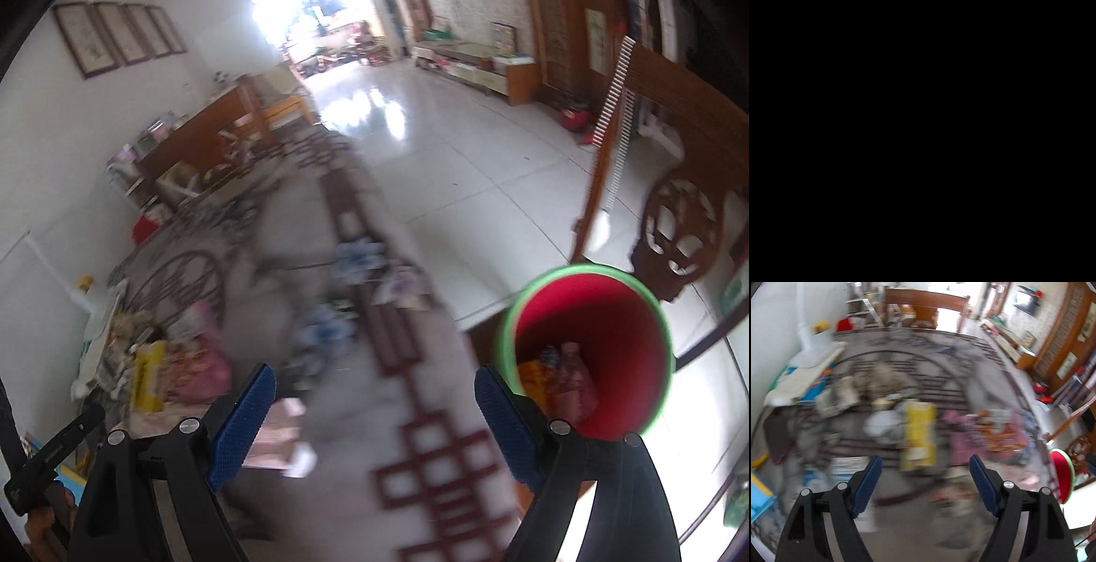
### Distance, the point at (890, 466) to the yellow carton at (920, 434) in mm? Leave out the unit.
78

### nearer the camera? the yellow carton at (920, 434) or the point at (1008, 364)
yellow carton at (920, 434)

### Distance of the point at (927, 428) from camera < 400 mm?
Yes.

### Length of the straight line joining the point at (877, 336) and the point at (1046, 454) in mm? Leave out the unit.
699

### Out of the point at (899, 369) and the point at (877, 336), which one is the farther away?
point at (877, 336)

